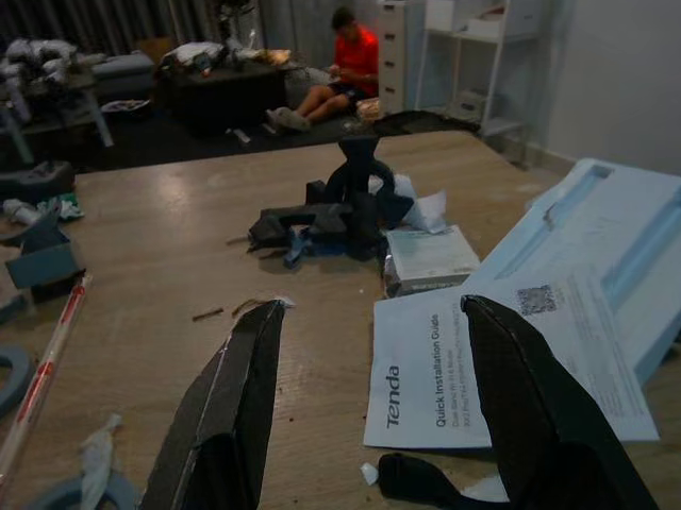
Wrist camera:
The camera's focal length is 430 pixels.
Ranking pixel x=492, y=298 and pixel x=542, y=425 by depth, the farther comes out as pixel x=492, y=298.
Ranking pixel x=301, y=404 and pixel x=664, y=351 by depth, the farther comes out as pixel x=301, y=404.
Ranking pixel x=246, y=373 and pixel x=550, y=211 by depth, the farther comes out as pixel x=550, y=211.
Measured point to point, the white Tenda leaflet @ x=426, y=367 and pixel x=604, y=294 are 10.6 cm apart.
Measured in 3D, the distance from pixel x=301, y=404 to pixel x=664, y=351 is 20.0 cm.
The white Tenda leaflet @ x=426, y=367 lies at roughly 25.9 cm from the camera.
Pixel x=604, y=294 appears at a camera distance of 23.7 cm.
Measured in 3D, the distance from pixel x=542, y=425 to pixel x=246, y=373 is 5.1 cm.
